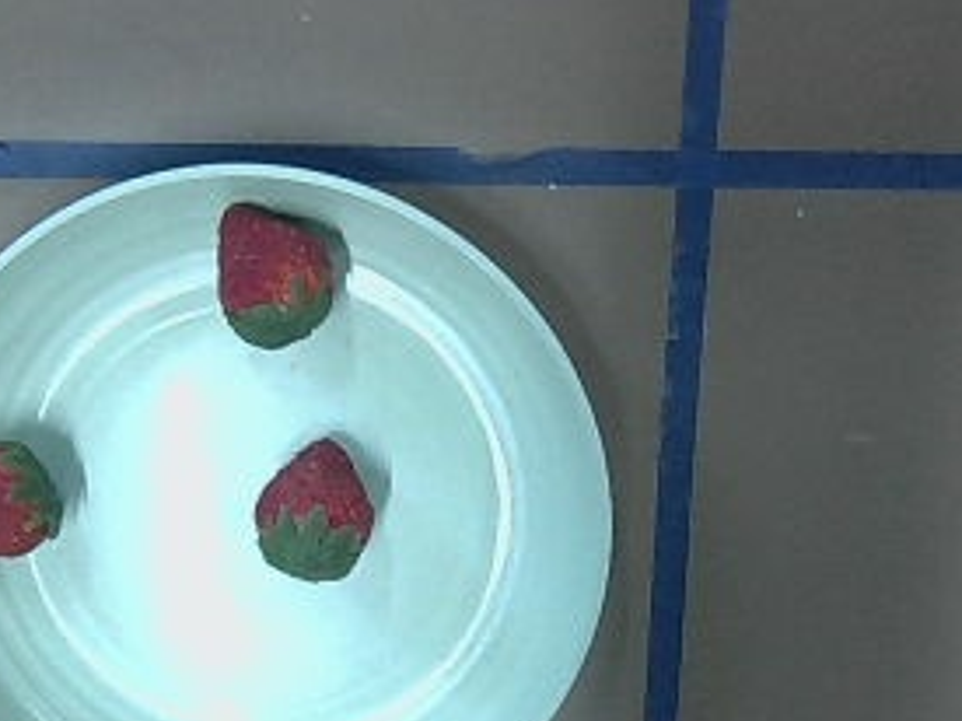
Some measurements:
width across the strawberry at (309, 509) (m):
0.033
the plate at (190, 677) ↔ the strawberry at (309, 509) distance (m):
0.075
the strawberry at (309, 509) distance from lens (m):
0.431
